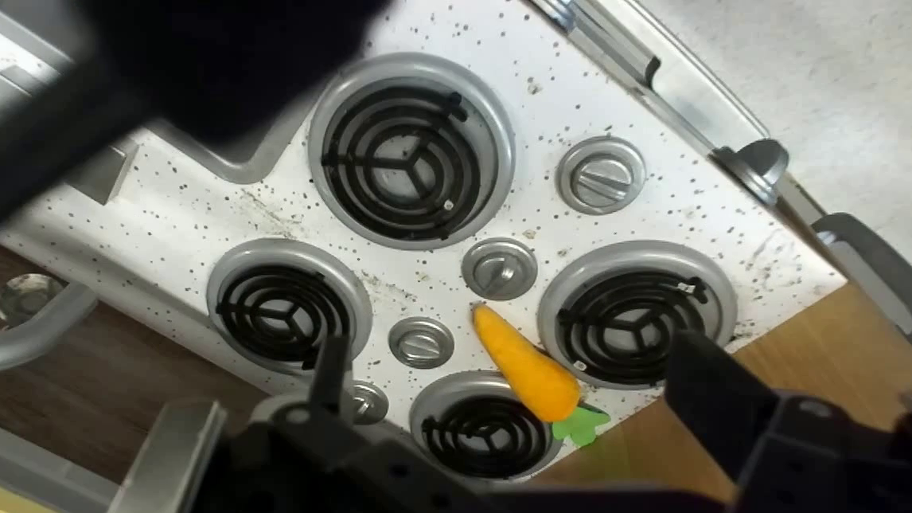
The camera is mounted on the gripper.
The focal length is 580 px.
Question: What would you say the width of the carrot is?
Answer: Just about 1.5 in.

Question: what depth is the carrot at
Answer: The camera is 17.4 in from the carrot.

